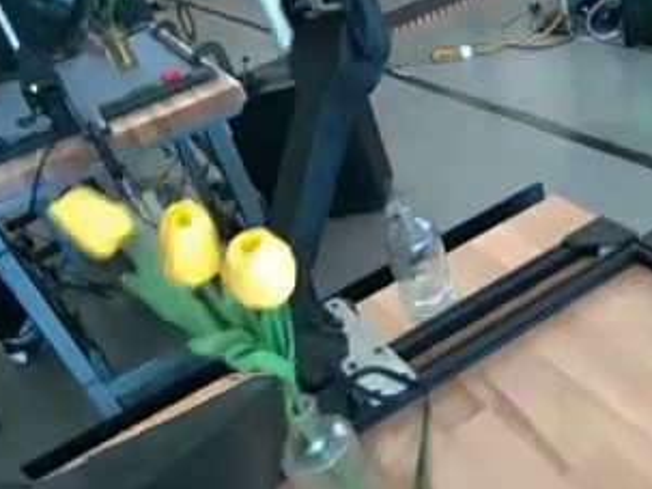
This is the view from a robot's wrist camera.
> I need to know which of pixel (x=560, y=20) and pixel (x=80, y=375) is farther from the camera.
Pixel (x=560, y=20)
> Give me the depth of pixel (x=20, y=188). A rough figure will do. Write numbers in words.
One hundred eighty-seven centimetres
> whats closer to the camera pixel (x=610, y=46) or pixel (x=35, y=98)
Pixel (x=35, y=98)
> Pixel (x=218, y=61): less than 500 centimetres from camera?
Yes
